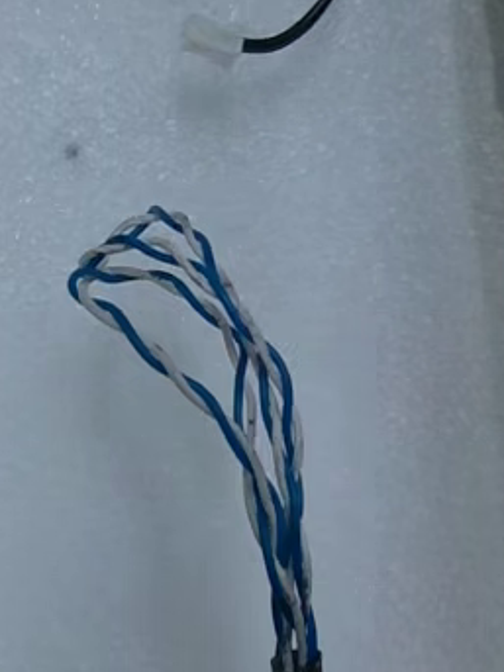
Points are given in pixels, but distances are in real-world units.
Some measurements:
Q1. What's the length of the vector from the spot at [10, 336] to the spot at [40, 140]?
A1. ~3.3 cm.

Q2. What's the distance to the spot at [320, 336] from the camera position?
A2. ~14.2 cm.

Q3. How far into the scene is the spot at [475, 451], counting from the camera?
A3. ~14.7 cm.

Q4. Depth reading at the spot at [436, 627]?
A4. ~15.1 cm.

